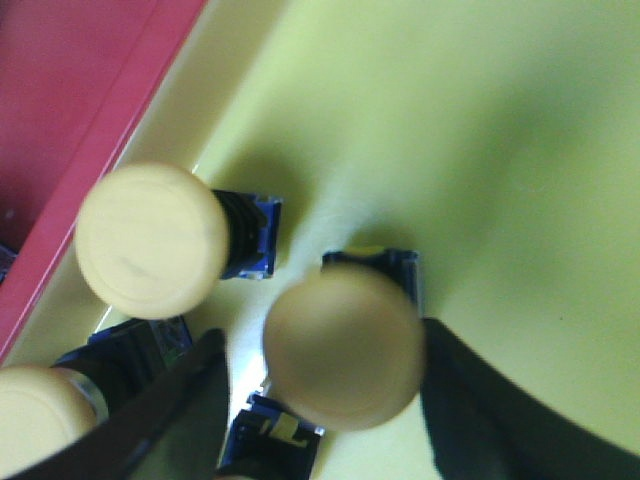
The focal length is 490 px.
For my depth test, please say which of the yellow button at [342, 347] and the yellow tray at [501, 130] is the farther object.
The yellow tray
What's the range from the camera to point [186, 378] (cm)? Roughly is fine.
9 centimeters
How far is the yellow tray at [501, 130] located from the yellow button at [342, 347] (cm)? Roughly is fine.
11 centimeters
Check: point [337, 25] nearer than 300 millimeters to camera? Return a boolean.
True
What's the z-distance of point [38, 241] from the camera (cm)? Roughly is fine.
17 centimeters
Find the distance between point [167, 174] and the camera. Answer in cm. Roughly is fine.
12 centimeters
